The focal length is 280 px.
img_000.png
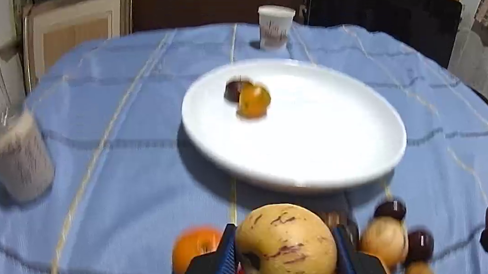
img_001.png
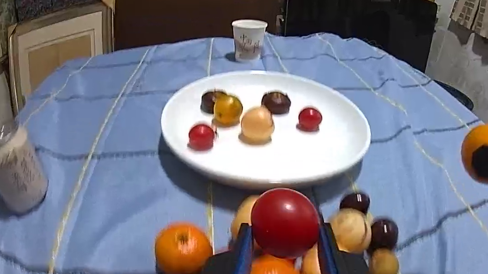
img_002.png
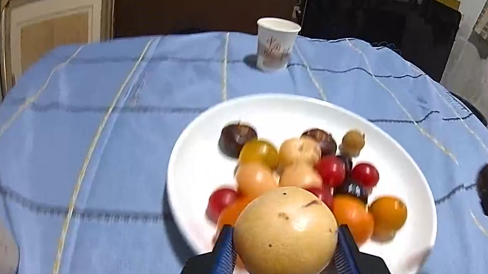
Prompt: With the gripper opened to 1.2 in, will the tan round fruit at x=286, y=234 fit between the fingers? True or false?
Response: false

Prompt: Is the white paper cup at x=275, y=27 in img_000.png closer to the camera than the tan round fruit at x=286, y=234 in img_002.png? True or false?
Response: false

